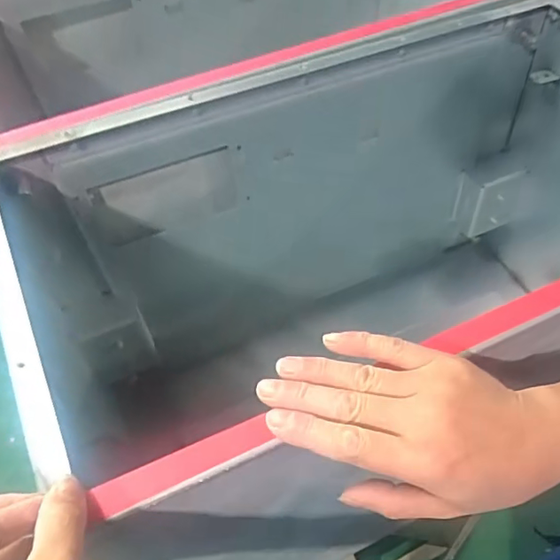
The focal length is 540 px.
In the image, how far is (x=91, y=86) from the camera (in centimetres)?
75.1

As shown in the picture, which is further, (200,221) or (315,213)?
(315,213)

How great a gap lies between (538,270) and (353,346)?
1.790 feet

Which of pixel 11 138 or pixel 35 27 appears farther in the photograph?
pixel 35 27

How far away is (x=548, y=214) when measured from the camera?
65.8 cm

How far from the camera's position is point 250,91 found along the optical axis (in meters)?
0.467

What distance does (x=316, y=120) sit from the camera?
52.2 cm

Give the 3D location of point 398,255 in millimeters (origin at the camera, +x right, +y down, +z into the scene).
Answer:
(155, -28, 698)

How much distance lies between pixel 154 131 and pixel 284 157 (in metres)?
0.125

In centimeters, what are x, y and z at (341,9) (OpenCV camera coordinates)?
(9.0, -35.6, 79.9)

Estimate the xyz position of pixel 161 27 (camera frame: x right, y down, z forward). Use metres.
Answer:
(-0.138, -0.301, 0.744)

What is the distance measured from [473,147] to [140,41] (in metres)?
0.428

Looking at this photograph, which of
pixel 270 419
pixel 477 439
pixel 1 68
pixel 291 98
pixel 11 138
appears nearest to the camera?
pixel 477 439

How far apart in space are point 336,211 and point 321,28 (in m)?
0.336

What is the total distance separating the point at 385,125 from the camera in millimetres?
568

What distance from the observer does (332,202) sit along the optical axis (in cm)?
60.2

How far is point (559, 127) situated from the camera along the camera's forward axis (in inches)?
23.00

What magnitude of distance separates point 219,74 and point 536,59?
1.063ft

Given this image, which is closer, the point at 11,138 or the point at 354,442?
the point at 354,442

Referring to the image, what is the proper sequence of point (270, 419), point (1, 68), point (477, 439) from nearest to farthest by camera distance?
point (477, 439)
point (270, 419)
point (1, 68)

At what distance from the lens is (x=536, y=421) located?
24.4 centimetres

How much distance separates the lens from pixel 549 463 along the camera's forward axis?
240 mm

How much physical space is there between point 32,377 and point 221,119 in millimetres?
272
